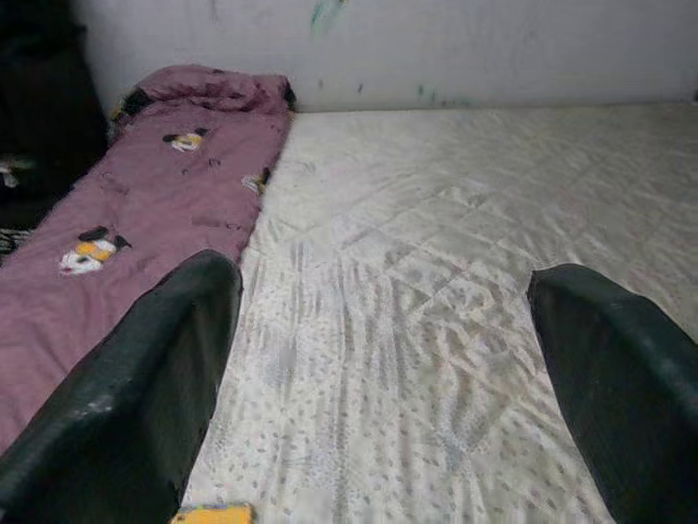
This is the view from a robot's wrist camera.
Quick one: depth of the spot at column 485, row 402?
Approximately 0.538m
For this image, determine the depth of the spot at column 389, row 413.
Approximately 0.530m
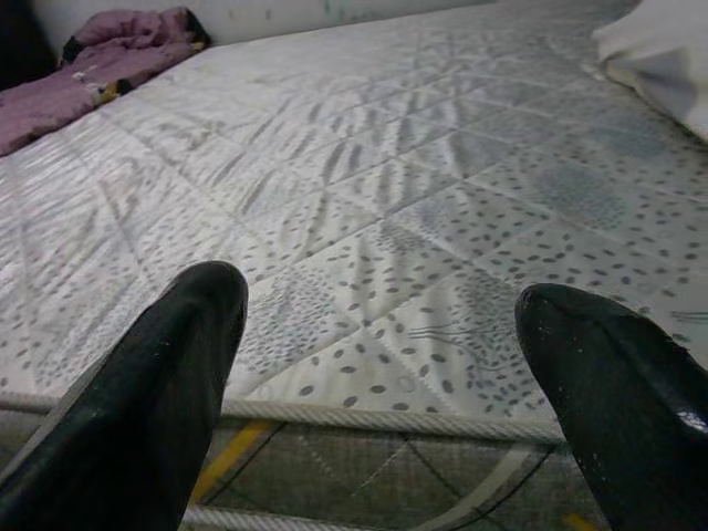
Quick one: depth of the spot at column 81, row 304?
Approximately 0.377m
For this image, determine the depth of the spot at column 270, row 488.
Approximately 0.260m
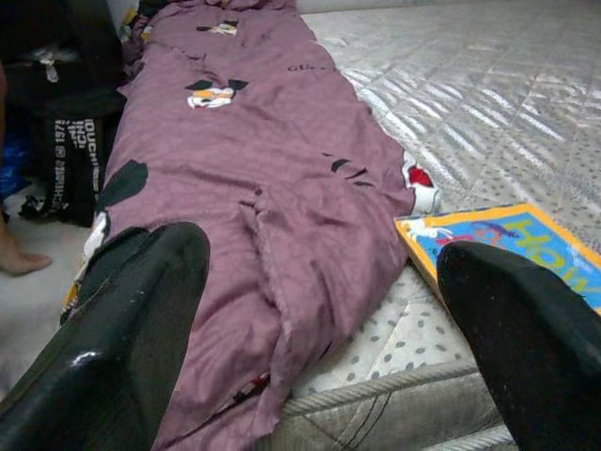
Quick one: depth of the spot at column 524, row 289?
Approximately 0.068m
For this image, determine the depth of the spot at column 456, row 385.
Approximately 0.293m
